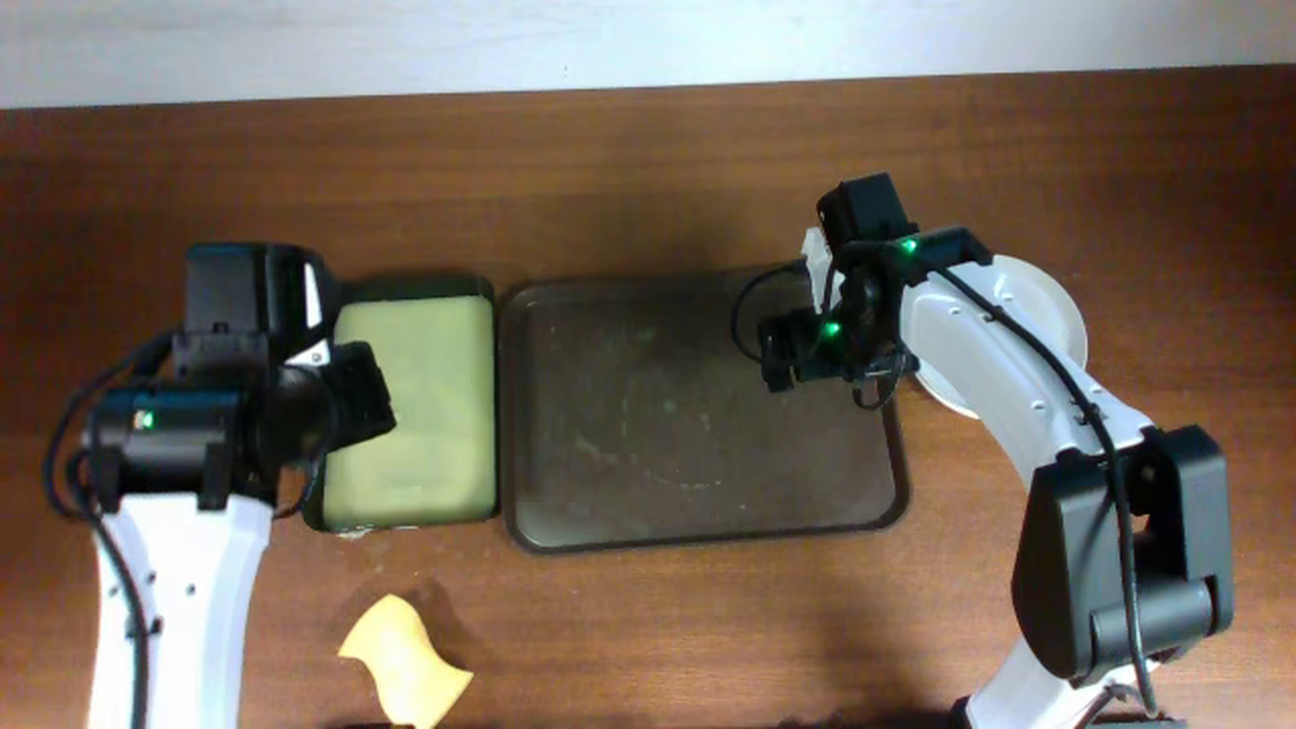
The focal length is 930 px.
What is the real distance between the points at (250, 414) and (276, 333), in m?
0.082
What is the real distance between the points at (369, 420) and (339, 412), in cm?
2.7
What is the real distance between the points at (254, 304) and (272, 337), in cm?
1.9
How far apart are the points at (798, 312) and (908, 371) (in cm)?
11.7
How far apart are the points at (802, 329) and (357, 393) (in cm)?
37.9
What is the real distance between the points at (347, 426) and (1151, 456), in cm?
48.1
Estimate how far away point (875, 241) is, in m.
0.695
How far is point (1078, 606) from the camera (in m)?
0.463
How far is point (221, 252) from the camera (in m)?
0.488
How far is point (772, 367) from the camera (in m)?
0.812
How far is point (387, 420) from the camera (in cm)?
61.5
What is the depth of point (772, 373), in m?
0.812
